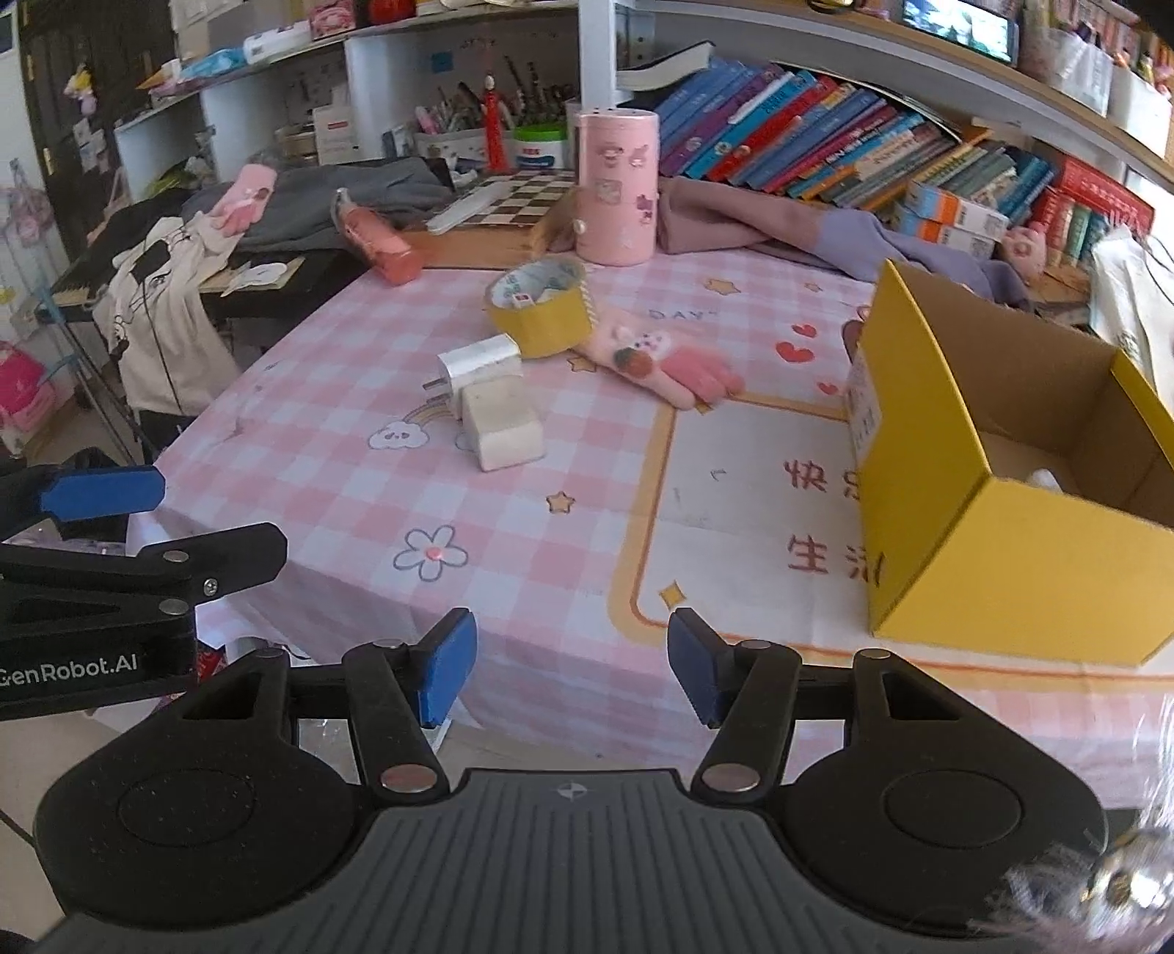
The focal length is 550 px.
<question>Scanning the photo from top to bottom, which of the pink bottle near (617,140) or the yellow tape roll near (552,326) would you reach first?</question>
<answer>the pink bottle</answer>
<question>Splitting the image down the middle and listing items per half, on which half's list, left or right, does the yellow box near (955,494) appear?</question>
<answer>right</answer>
